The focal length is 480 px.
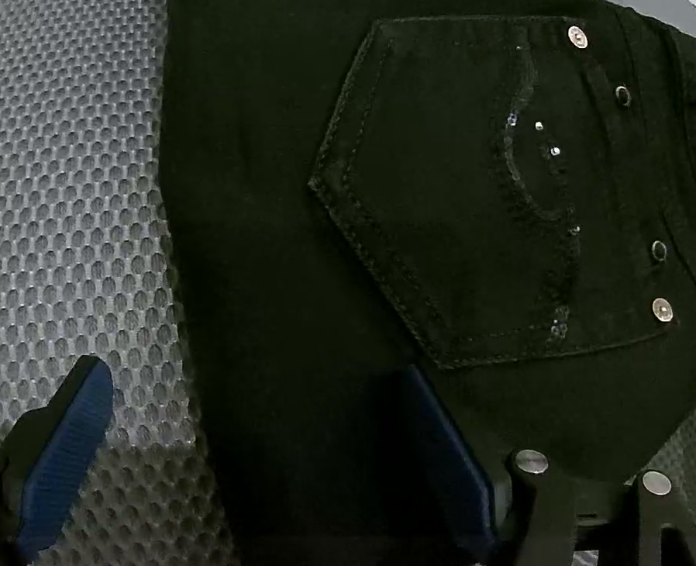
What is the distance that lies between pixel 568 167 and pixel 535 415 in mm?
68

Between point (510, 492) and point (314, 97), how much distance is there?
0.356 feet

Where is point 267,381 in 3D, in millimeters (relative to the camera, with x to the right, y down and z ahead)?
(-18, 23, 108)

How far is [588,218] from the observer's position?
12.4cm

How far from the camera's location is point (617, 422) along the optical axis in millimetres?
113

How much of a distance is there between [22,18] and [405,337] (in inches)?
6.58

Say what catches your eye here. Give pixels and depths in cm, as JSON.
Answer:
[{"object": "black pants", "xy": [377, 208], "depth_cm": 12.1}]

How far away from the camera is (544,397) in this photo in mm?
112

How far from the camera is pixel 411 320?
11.5cm

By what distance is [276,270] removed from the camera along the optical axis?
0.115 meters

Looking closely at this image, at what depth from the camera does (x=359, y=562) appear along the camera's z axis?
0.327 feet

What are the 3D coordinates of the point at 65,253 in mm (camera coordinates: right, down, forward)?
(-72, -6, 107)

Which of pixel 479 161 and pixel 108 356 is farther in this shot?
pixel 479 161

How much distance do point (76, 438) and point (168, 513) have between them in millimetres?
34

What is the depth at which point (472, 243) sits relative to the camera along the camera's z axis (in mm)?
120

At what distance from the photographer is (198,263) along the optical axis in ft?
0.378
